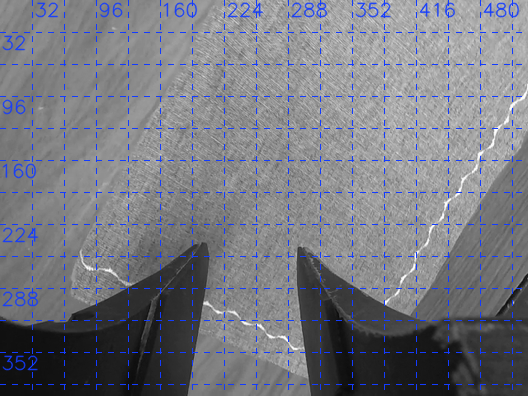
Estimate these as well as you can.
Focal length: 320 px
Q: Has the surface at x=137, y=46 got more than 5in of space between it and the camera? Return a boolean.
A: true
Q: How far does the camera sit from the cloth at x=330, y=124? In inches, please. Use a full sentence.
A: The distance between the camera and the cloth at x=330, y=124 comes out to 8.9in.
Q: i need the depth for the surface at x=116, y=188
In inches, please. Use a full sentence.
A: The surface at x=116, y=188 lies at roughly 8.1in from the camera.
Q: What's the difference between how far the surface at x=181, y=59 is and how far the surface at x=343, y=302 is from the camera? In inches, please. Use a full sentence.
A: The depth of the surface at x=181, y=59 exceeds that of the surface at x=343, y=302 by 4.6in.
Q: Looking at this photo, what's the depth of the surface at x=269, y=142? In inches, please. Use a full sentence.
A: The estimated depth of the surface at x=269, y=142 from the camera is 8.6in.
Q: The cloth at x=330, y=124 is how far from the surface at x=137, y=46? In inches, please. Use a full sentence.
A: The vector from the surface at x=137, y=46 to the cloth at x=330, y=124 has a length of 5.3in.
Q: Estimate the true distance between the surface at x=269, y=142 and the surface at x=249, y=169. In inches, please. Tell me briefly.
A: Straight-line distance, the surface at x=269, y=142 to the surface at x=249, y=169: 0.9in.
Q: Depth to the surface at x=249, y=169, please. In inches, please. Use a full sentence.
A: The distance between the lens and the surface at x=249, y=169 is 8.7in.
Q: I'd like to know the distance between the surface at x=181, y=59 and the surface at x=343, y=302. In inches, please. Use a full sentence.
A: A straight line from the surface at x=181, y=59 to the surface at x=343, y=302 would be 7.1in long.
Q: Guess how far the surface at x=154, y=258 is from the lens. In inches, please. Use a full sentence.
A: The surface at x=154, y=258 has a depth from the camera of 8.6in.
